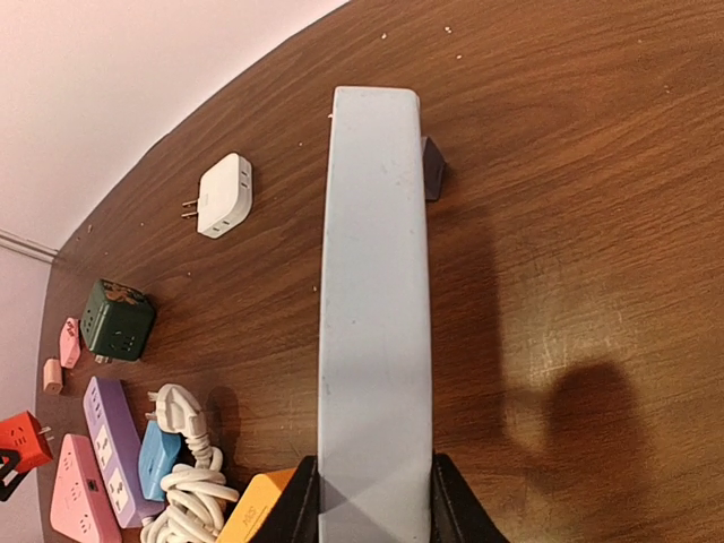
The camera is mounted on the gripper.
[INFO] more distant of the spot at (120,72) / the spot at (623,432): The spot at (120,72)
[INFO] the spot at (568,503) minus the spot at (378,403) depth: 0.047m
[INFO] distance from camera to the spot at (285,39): 0.367m
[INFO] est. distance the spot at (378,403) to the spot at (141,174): 0.518m
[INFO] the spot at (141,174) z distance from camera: 0.460m
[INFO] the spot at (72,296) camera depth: 0.503m
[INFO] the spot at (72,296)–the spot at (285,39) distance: 0.515m
